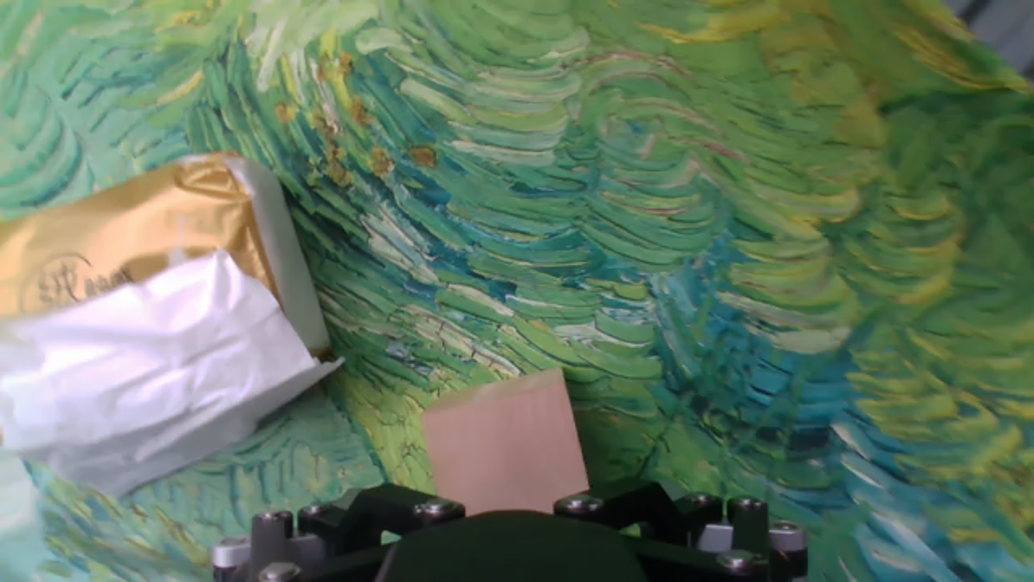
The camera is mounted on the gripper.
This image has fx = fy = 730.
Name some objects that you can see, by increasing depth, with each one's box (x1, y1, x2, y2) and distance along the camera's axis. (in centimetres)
1. wooden block: [423, 370, 588, 516]; 28.8 cm
2. tissue pack: [0, 154, 330, 352]; 29.9 cm

